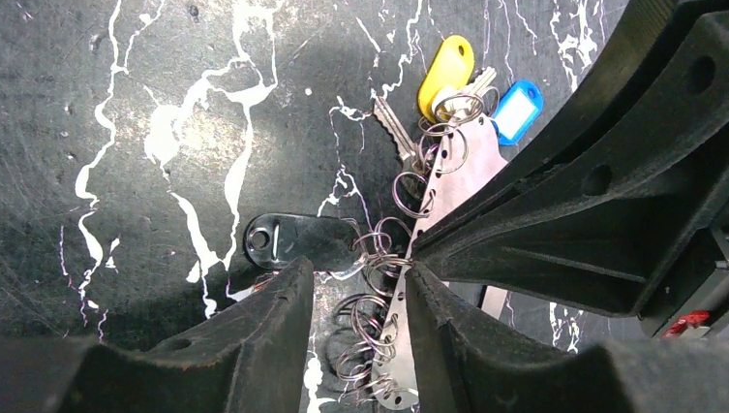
Weighing the surface at <33, 316> against the surface at <272, 71> for camera distance, the nearer is the surface at <33, 316>.
The 3D distance between the surface at <33, 316> and the surface at <353, 115> comes to 0.134 metres.
The difference in camera distance, the surface at <353, 115> minus the bench @ <107, 98>, is 0.049 metres.
